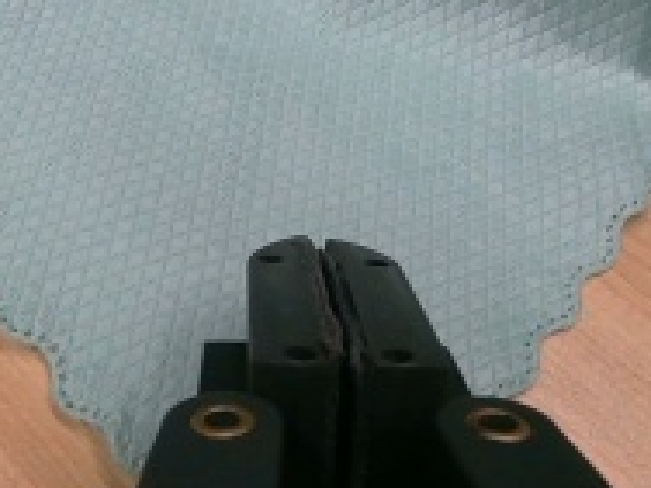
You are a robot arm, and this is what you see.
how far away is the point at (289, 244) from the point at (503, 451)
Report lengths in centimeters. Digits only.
4.3

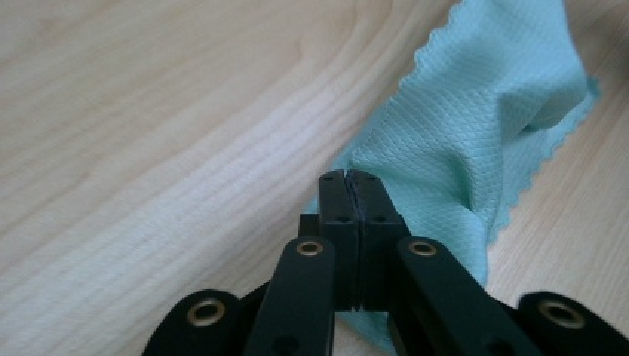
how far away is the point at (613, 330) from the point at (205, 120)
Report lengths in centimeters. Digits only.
16.3

